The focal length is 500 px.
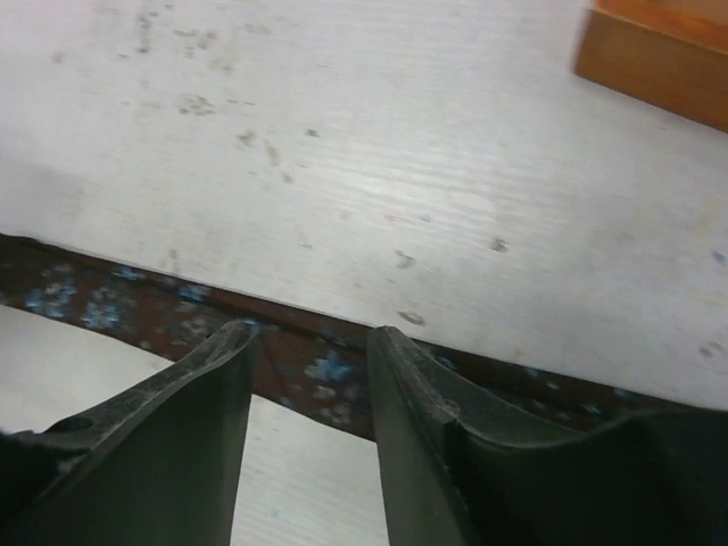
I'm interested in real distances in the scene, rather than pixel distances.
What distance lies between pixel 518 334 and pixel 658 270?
0.053m

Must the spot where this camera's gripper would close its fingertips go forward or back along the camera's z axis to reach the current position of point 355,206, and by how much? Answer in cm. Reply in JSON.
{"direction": "forward", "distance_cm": 6.5}

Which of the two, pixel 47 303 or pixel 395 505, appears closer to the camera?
pixel 395 505

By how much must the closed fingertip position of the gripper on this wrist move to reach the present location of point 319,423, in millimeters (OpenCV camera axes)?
(-3, 48, 68)

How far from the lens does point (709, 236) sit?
0.179 metres

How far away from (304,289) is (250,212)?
0.045m

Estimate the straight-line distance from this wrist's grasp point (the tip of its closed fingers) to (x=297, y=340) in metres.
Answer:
0.067

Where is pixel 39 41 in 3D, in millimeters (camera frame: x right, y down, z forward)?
(-189, -135, 268)

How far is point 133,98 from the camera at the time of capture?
248 mm

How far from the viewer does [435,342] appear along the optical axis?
0.668 feet

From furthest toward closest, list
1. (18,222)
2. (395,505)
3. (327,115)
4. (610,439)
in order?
(18,222)
(327,115)
(395,505)
(610,439)

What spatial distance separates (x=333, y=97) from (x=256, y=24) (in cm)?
5.6

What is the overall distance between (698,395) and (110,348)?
258mm

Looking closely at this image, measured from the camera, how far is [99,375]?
0.823ft

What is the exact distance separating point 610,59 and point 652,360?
0.104m

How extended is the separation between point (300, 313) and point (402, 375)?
0.406ft

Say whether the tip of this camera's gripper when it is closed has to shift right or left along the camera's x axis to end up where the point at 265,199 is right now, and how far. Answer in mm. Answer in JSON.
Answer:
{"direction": "left", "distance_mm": 29}

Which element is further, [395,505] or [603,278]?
[603,278]

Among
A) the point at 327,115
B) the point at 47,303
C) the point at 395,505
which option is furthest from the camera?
the point at 47,303

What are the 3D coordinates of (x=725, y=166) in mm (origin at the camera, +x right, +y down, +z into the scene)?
(122, -36, 178)

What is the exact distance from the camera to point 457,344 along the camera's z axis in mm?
201

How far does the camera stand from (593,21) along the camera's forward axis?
0.151 metres

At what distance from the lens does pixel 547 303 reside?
0.192 metres

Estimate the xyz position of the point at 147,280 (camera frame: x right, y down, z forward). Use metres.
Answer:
(-0.110, 0.004, 0.241)

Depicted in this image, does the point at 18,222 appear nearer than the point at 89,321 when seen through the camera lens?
No

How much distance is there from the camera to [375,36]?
0.213m

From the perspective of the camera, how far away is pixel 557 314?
191 millimetres
